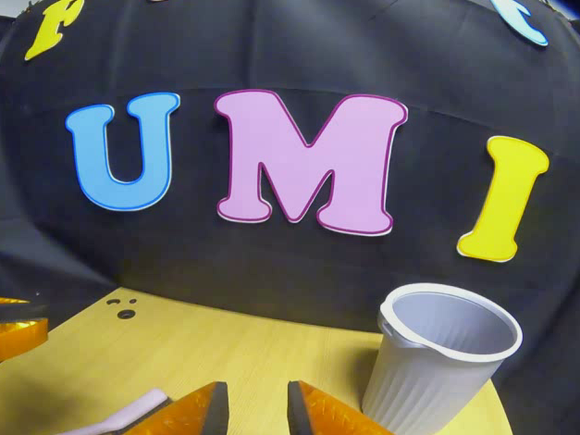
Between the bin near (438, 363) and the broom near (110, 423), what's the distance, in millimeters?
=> They're about 518 mm apart.
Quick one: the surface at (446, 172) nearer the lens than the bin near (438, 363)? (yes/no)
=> No.
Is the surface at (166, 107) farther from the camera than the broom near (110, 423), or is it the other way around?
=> Looks like the surface at (166, 107).
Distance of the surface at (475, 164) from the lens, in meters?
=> Close to 0.496 m.
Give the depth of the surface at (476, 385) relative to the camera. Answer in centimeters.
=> 28.7 cm.
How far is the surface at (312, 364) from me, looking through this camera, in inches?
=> About 21.9 in.
